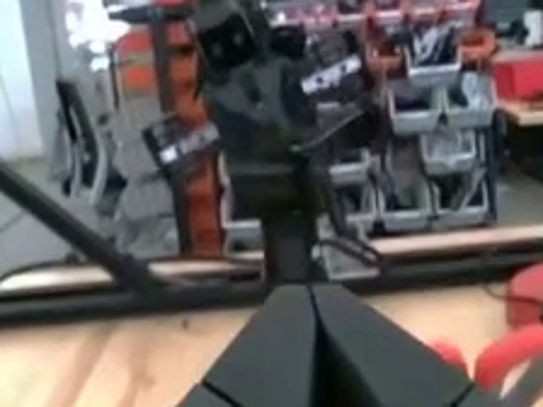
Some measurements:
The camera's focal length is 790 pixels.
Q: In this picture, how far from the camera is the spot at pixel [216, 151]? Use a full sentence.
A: The spot at pixel [216, 151] is at a depth of 24.4 inches.
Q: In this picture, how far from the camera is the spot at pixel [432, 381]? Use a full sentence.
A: The spot at pixel [432, 381] is at a depth of 2.9 inches.
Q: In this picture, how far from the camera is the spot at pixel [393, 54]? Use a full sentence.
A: The spot at pixel [393, 54] is at a depth of 94.7 inches.
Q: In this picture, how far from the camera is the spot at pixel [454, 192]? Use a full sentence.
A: The spot at pixel [454, 192] is at a depth of 98.4 inches.
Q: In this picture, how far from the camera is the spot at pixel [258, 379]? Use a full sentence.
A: The spot at pixel [258, 379] is at a depth of 2.9 inches.
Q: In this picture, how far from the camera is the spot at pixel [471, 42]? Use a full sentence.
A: The spot at pixel [471, 42] is at a depth of 94.7 inches.
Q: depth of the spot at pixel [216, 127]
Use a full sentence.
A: Measured from the camera, the spot at pixel [216, 127] is 23.6 inches away.
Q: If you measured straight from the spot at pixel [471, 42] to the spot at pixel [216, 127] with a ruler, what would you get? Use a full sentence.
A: The distance of the spot at pixel [471, 42] from the spot at pixel [216, 127] is about 77.4 inches.
